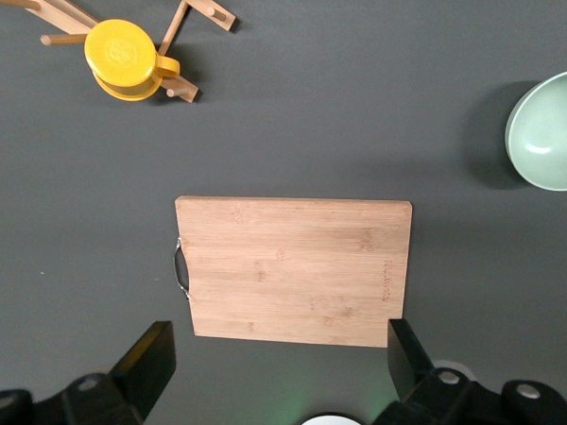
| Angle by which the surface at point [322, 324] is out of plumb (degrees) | 89 |
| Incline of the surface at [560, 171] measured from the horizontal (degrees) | 50 |
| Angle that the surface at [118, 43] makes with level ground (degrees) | 27 |
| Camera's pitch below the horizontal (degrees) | 68 |
